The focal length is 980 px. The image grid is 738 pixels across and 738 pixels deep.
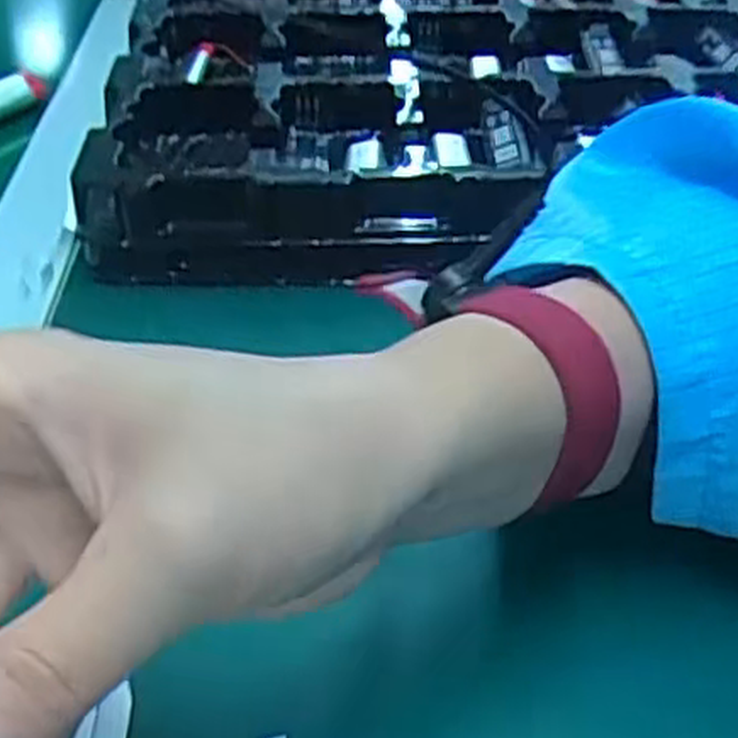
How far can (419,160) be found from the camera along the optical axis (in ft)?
1.32

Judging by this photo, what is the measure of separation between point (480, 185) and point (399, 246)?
39 millimetres

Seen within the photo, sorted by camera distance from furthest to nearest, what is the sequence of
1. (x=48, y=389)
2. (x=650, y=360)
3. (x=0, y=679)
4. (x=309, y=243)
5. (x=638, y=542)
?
1. (x=309, y=243)
2. (x=638, y=542)
3. (x=650, y=360)
4. (x=48, y=389)
5. (x=0, y=679)

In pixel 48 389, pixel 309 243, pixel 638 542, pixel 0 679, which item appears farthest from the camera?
pixel 309 243

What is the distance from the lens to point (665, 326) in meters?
0.24

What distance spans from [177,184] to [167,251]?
29 millimetres

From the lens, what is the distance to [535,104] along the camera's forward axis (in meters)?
0.43

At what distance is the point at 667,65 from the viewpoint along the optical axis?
46.6 centimetres

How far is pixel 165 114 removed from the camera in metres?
0.46

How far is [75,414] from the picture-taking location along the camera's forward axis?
17.4 centimetres

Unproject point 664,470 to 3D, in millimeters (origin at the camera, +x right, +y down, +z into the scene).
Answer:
(78, 27, 257)

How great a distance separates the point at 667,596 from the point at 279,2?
38.8cm

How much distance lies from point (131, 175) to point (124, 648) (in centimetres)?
25.8

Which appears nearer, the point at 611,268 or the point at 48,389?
the point at 48,389

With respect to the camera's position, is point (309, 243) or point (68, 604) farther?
point (309, 243)

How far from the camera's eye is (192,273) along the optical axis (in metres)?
0.40

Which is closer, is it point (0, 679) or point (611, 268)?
point (0, 679)

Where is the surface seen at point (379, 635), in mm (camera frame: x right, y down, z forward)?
(3, 74, 269)

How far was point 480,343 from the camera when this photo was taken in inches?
8.84

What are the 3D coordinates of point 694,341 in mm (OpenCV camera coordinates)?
(81, -7, 242)

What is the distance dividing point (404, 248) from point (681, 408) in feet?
0.56

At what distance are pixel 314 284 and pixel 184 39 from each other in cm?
20.1

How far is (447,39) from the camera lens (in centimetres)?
53.4
